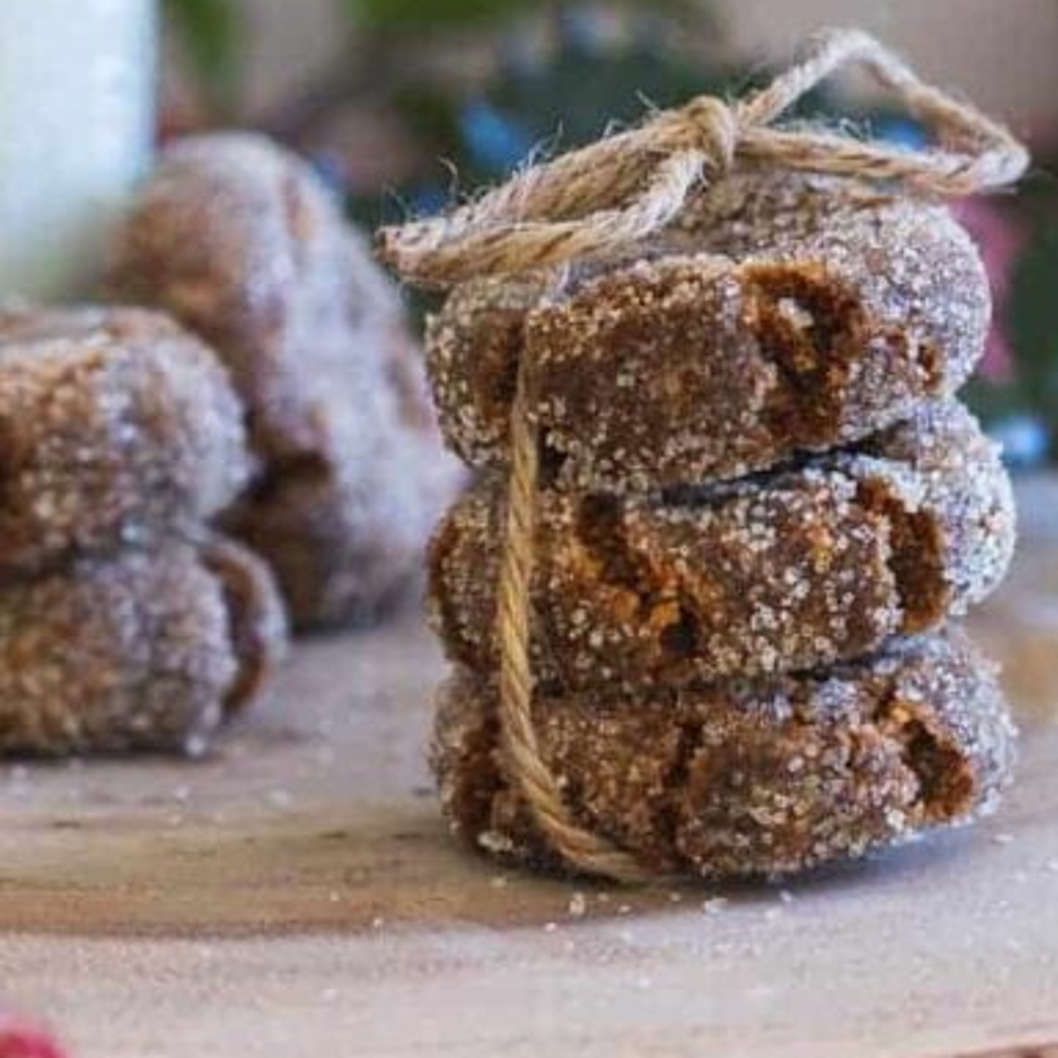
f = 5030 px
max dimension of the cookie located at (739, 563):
0.053 m
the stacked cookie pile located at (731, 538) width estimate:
0.049 m
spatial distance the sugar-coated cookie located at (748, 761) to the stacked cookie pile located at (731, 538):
0.020 m
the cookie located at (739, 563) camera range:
0.449 m
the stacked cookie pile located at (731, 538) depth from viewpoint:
0.450 m
